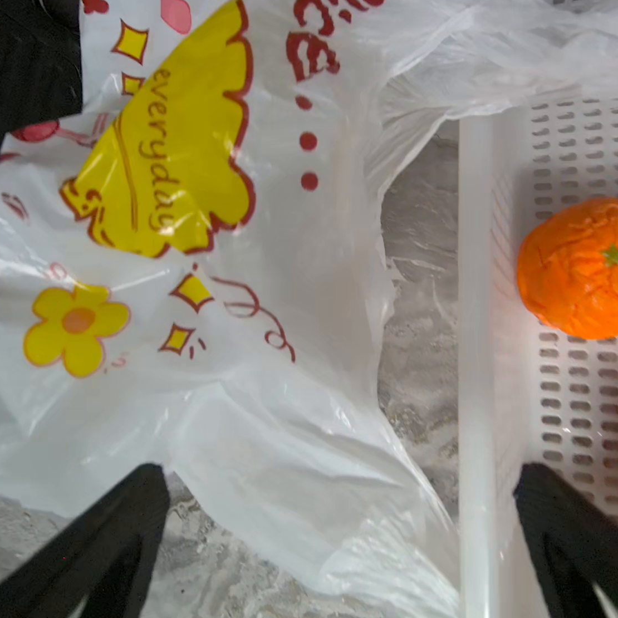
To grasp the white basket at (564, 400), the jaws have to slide right.
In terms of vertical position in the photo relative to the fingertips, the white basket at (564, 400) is further up.
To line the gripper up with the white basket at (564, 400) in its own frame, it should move 139 millimetres to the right and 81 millimetres down.
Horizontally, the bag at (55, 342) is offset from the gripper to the left.
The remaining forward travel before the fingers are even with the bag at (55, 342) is 59 millimetres.
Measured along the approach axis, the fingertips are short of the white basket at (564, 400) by 113 millimetres.
